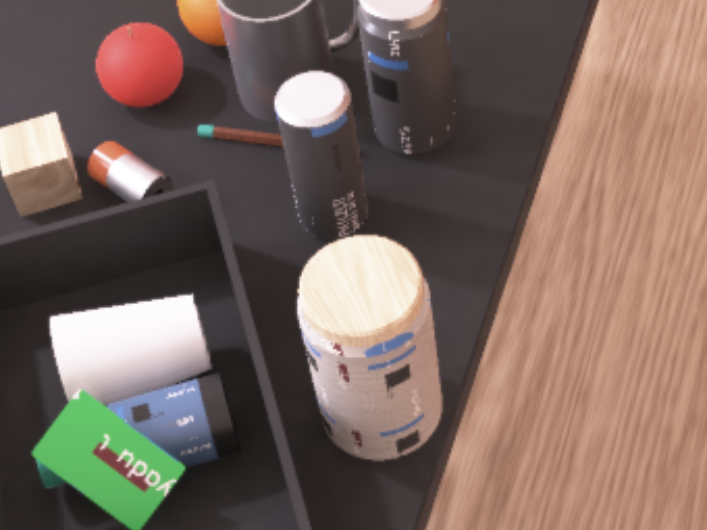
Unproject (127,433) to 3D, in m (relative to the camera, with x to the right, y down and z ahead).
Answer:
(-0.145, 0.108, 1.006)

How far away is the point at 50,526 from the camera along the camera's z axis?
1.037m

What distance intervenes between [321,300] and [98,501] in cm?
20.7

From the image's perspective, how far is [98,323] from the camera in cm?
104.4

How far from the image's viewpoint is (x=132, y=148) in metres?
1.237

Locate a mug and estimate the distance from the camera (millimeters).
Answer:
[277, 38], 1160 millimeters

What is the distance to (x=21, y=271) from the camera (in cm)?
112.1

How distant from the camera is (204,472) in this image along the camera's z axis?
104.9 cm

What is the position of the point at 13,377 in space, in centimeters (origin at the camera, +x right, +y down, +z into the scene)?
(-24.2, 8.0, 111.2)

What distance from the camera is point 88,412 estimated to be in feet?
3.302

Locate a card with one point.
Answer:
[109, 460]

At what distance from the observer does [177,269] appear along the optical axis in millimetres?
1155

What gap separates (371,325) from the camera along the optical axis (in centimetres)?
92.7
